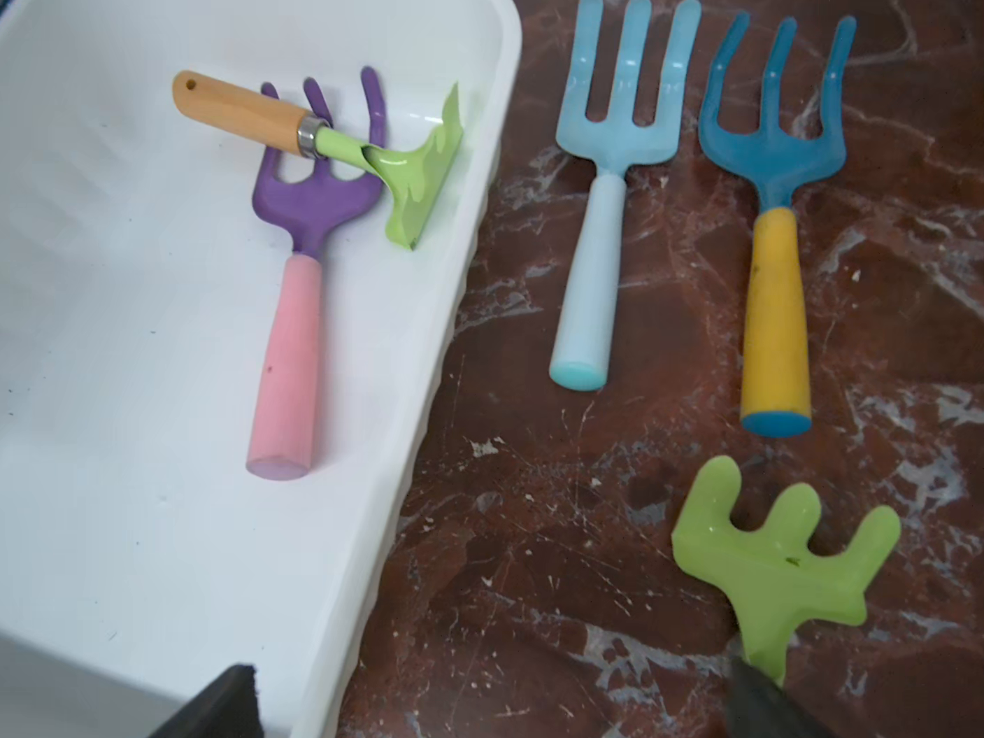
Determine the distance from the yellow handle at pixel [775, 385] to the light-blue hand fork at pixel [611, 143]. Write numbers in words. Fifteen centimetres.
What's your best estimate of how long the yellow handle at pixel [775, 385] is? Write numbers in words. Ten centimetres.
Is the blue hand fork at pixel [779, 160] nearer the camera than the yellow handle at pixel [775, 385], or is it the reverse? The yellow handle.
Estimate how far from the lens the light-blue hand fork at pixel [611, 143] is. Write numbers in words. Twenty-five centimetres.
